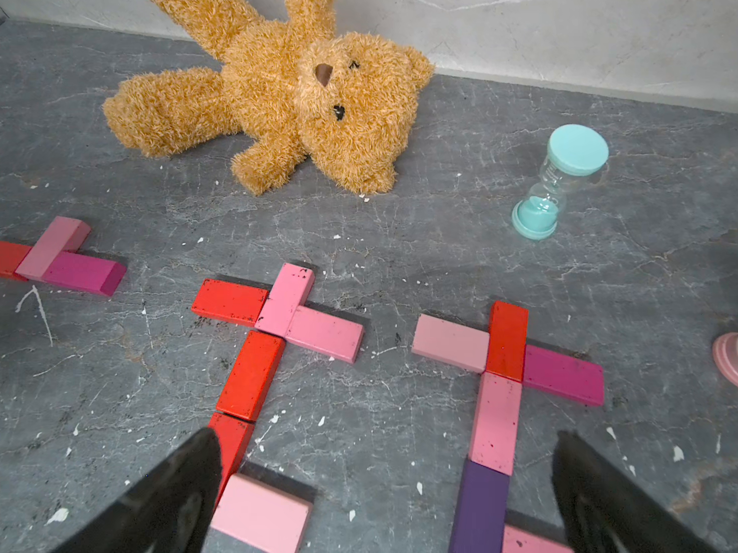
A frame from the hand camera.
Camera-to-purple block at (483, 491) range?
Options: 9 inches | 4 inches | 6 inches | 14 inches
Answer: 9 inches
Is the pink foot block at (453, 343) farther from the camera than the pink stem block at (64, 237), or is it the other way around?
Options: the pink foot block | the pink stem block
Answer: the pink stem block
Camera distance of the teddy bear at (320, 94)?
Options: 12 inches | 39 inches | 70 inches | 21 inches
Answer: 12 inches
